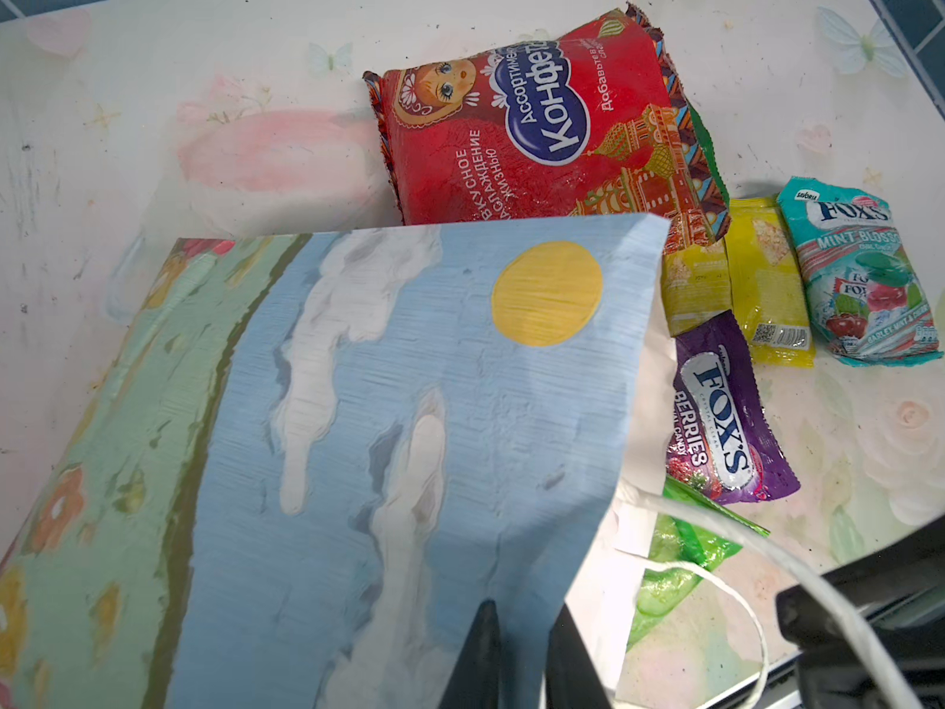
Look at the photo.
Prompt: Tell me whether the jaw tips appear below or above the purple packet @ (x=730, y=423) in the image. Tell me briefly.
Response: The jaw tips appear below the purple packet @ (x=730, y=423) in the image.

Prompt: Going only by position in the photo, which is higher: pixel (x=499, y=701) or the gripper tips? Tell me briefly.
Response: In the photo, the gripper tips appear higher than pixel (x=499, y=701).

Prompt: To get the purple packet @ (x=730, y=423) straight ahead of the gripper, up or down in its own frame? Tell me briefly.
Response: Go down.

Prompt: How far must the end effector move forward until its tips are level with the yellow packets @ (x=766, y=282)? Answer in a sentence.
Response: The gripper's remaining advance to be level with the yellow packets @ (x=766, y=282) is 26.1 cm.

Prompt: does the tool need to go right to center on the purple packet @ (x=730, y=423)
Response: Yes.

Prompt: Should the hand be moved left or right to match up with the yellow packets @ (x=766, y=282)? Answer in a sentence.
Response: To grasp the yellow packets @ (x=766, y=282), the jaws have to slide right.

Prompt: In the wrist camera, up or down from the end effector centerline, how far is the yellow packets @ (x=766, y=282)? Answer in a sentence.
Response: Aligning the fingers with the yellow packets @ (x=766, y=282), as seen in the wrist camera, takes a vertical move of 0.8 cm up.

